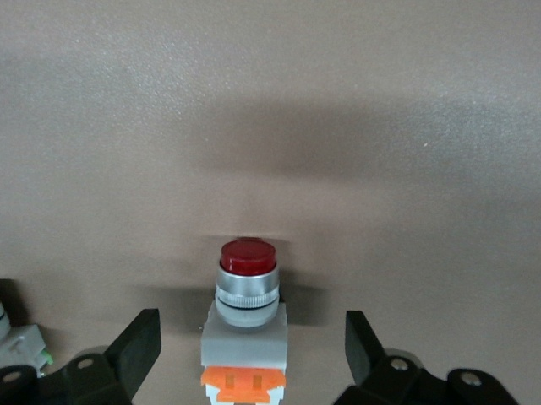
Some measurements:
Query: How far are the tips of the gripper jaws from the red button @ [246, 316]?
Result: The Euclidean distance from the gripper fingertips to the red button @ [246, 316] is 3.3 cm.
